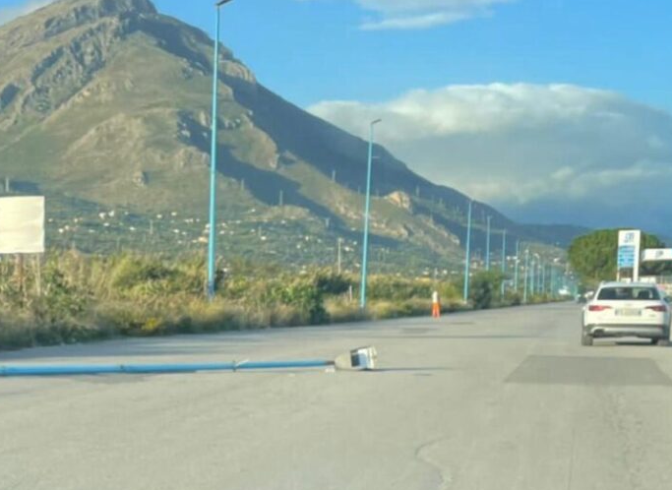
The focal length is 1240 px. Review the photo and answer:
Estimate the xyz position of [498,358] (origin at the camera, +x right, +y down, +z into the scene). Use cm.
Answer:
(316, 221, 2410)

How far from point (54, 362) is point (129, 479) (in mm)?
10944

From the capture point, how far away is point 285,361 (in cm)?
2106

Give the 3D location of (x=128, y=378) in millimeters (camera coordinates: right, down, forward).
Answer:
(-2919, 1874, 17406)

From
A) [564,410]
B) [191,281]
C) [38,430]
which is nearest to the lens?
[38,430]

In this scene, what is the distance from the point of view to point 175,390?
15.9 m

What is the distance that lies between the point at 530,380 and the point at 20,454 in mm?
10289

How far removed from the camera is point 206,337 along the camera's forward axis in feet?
101

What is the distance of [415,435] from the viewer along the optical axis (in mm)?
12223

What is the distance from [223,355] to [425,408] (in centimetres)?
937

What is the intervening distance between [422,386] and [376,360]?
4838 millimetres

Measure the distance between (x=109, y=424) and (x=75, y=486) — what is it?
11.1ft

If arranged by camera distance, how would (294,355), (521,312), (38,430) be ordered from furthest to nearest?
(521,312) → (294,355) → (38,430)

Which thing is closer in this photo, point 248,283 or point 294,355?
point 294,355

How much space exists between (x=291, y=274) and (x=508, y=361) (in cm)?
3649

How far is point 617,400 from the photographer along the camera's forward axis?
634 inches

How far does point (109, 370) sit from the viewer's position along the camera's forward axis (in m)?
18.3

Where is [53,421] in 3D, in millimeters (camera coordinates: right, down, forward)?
(-2849, 1782, 12492)

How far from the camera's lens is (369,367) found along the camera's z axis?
65.2 ft

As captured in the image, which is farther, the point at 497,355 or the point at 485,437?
the point at 497,355

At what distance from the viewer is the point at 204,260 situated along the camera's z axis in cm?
4943

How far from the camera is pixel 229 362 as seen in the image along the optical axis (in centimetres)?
2088

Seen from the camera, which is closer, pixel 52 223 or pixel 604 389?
pixel 604 389
